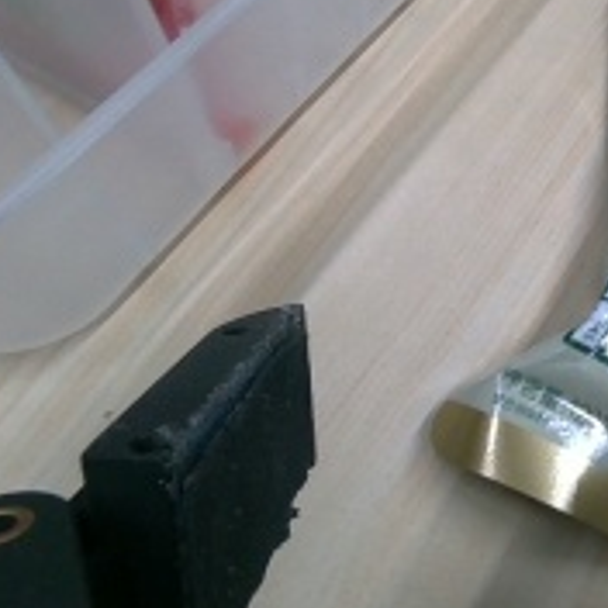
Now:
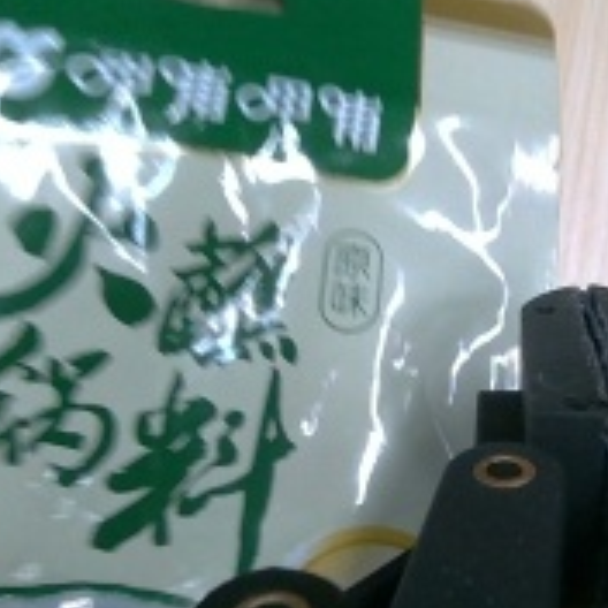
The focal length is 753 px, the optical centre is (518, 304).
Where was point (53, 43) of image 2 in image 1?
out of view
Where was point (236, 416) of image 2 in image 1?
out of view
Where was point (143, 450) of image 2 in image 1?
out of view
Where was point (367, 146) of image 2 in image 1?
out of view
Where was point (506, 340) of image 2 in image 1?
out of view
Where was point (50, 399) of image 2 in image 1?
out of view
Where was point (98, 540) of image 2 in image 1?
out of view
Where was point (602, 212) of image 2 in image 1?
out of view
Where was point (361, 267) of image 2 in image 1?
out of view
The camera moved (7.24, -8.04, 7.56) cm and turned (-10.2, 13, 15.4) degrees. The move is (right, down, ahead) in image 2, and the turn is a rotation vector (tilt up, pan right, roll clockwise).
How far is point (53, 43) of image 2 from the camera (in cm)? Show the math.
In image 1: out of view, so can't triangulate
Estimated depth ≈ 11.8 cm
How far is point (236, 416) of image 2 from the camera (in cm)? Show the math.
In image 1: out of view, so can't triangulate
Estimated depth ≈ 10.7 cm
